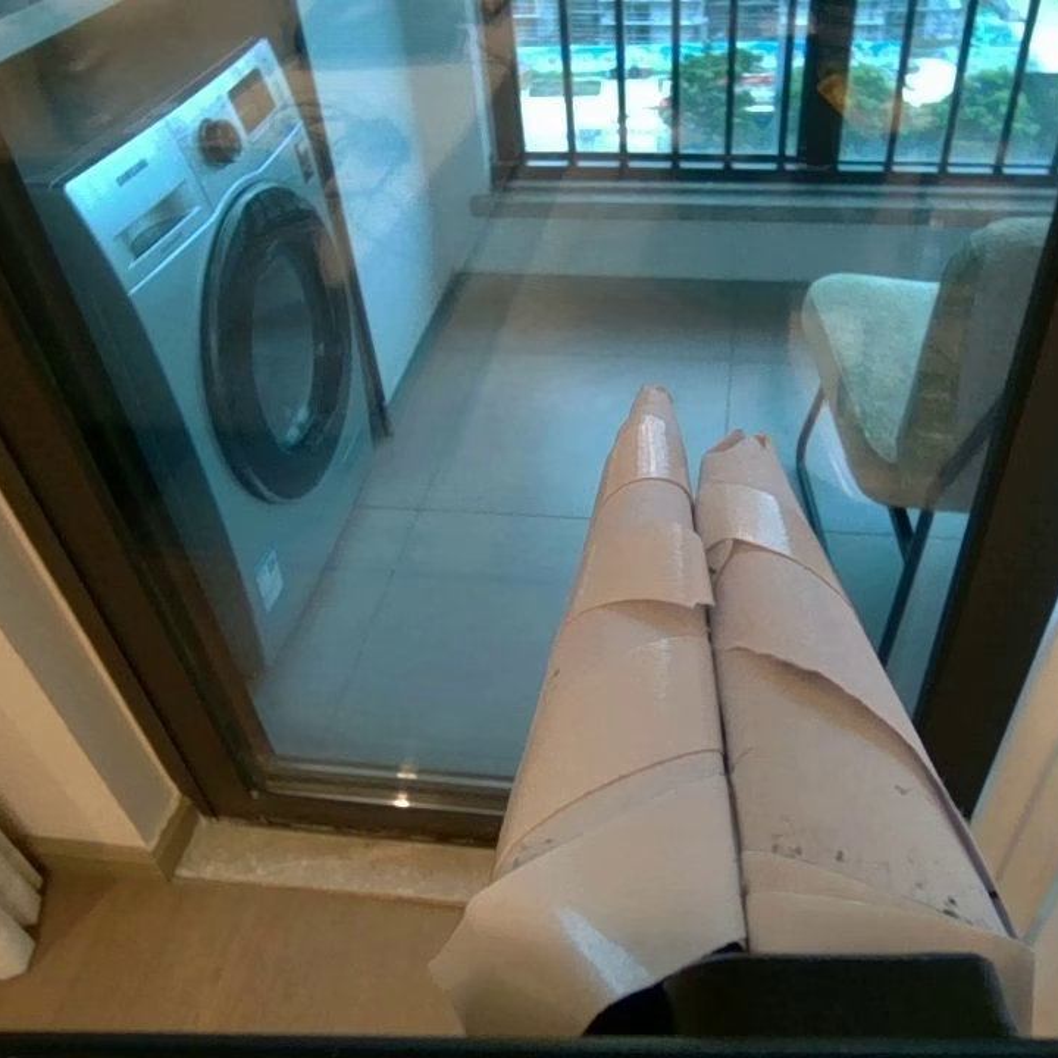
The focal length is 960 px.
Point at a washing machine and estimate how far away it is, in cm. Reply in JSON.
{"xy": [231, 203], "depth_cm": 75.6}
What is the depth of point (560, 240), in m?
0.73
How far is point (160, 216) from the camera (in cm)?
77.2
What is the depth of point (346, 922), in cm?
120.0
